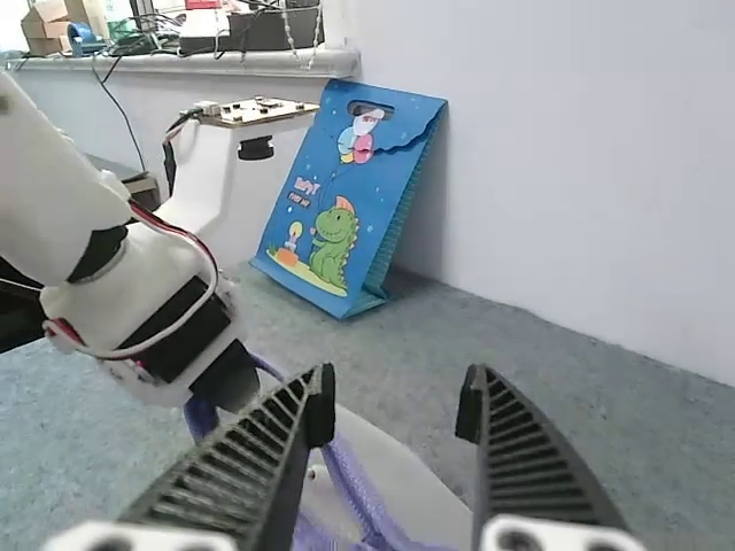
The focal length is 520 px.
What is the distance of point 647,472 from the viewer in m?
0.378

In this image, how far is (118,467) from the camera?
0.410m

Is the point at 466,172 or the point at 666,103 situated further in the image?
the point at 466,172

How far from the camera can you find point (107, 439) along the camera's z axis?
0.439 m

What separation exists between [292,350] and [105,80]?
95.8 cm

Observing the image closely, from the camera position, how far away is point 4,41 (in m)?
1.550

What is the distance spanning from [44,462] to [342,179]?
1.321 feet

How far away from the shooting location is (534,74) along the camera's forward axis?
0.484m

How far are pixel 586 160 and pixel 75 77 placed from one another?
1285 mm

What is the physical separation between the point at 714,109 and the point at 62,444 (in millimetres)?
588

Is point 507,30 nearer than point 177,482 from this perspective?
No

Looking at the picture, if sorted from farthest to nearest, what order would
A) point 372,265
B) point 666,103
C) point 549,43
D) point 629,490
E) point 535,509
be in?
point 372,265, point 549,43, point 666,103, point 629,490, point 535,509

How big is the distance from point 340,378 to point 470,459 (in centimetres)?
15.0

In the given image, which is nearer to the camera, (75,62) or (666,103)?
(666,103)

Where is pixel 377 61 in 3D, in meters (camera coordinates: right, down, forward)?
(-0.002, -0.253, 0.609)

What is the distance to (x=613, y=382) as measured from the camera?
467mm

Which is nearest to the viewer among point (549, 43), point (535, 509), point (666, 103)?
point (535, 509)

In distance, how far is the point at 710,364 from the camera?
1.516ft

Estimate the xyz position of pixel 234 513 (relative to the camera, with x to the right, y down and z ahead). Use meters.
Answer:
(-0.022, 0.037, 0.080)

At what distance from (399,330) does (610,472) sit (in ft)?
0.819

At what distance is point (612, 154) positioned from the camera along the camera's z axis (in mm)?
460

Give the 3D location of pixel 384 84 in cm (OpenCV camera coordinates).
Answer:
(0.6, -22.7, 61.3)

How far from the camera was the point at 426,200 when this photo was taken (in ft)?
2.069
